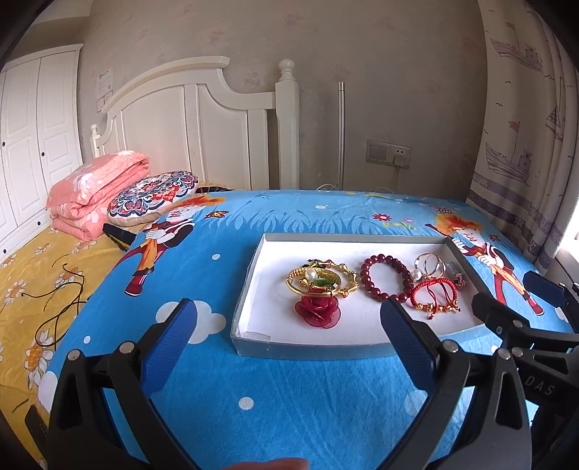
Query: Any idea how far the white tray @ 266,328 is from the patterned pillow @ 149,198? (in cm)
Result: It's about 61.5 centimetres.
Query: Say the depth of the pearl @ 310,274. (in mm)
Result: Maybe 255 millimetres.
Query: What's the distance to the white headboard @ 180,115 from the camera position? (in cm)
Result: Depth: 83.3 centimetres.
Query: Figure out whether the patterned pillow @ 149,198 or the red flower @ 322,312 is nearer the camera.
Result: The red flower is closer to the camera.
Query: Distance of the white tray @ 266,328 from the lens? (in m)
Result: Somewhere near 0.209 metres.
